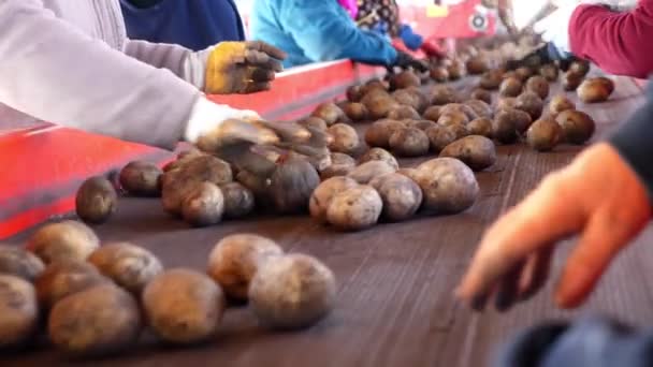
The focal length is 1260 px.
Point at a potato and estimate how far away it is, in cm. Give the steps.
Position in the image: (96, 322)
Edge pixels: (48, 331), (140, 313)
Apparent size = √((140 - 48)² + (331 - 313)²) = 94 px
Physical size ≈ 8.5 cm
Depth = focal length × physical size / apparent size = 1260 × 8.5 / 94 = 113.9 cm
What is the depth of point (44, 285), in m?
1.228
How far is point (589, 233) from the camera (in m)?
0.973
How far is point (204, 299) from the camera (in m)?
1.183
